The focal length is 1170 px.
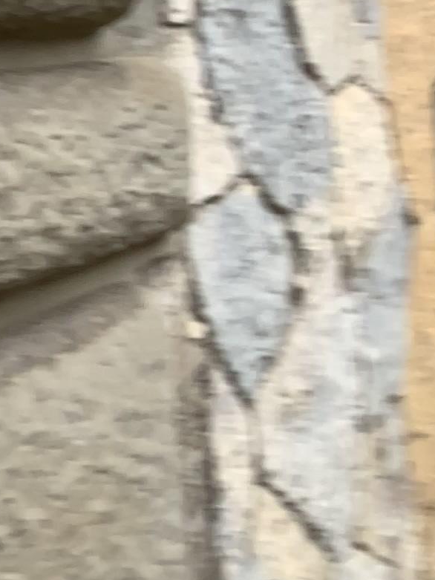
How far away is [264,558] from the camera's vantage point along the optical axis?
173 centimetres

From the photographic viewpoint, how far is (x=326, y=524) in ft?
6.45

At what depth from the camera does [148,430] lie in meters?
1.21

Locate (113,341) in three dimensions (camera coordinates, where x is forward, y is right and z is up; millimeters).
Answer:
(1172, -103, -51)

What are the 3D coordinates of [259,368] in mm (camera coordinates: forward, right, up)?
(1707, 58, -112)

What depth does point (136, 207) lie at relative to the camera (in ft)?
3.93

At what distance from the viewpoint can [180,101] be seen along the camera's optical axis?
1.32 metres

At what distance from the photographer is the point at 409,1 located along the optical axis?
2406mm

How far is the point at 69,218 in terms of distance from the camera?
42.9 inches

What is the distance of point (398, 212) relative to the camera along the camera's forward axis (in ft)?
7.69

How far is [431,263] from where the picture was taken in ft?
8.24
